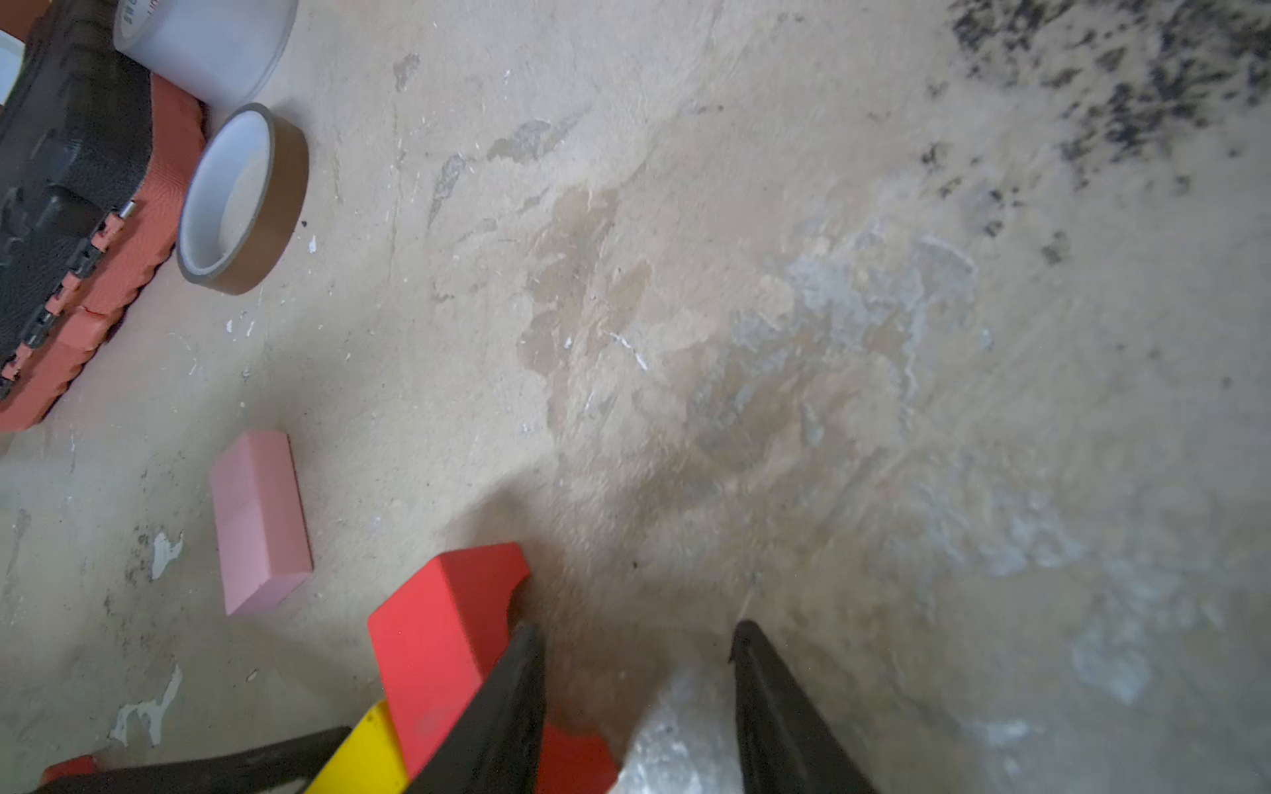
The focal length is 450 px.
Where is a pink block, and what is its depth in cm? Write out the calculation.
Location: (259, 523)
Endpoints: (215, 525), (303, 515)
Apparent size = sqrt((303 - 215)^2 + (525 - 515)^2) = 89 px
Physical size ≈ 3.5 cm
Distance from the camera = focal length * physical size / apparent size = 450 * 3.5 / 89 = 17.7 cm
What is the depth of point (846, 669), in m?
0.092
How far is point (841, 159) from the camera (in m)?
0.110
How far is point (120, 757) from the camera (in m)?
0.209
